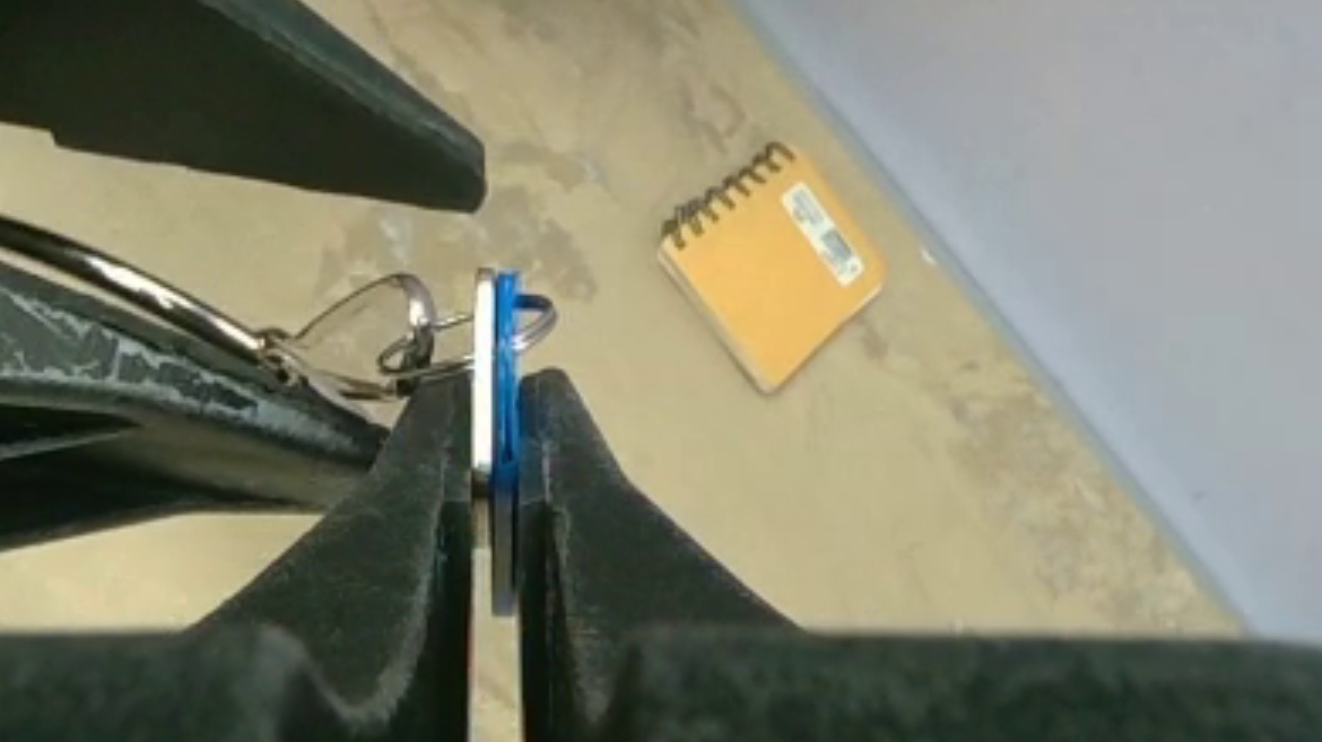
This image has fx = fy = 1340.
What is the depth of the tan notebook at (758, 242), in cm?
60.5
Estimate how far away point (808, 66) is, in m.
0.693
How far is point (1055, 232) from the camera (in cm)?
65.5
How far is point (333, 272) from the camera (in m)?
0.506
